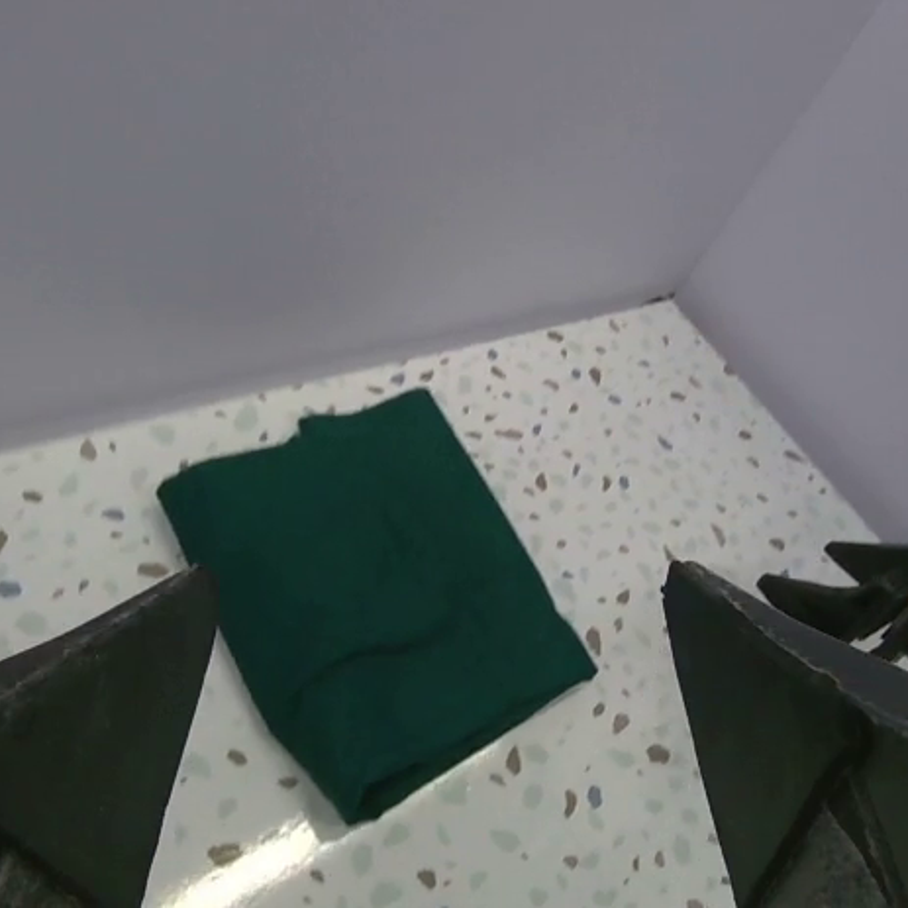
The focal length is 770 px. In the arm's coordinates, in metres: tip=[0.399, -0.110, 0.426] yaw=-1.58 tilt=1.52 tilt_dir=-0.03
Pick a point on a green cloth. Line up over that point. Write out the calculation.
Green cloth: at (395, 632)
Where the gripper would land: (237, 893)
Offset right in the picture ≈ 0.081 m
Offset up in the picture ≈ 0.173 m
Picture right, in the arm's axes = (cos(yaw), sin(yaw)) = (cos(-1.58), sin(-1.58)) = (-0.009, -1.000)
Picture up, in the arm's axes = (-sin(yaw), cos(yaw)) = (1.000, -0.009)
Move = offset right × picture right + offset up × picture up = 0.081 × (-0.009, -1.000) + 0.173 × (1.000, -0.009) = (0.172, -0.083) m
Target = tip + move = (0.399, -0.110) + (0.172, -0.083) = (0.571, -0.193) m
Length of the move = √(0.172² + (-0.083)²) = 0.191 m
Lined up before moving (within 0.02 m)? 0.191 ≥ 0.02, so no
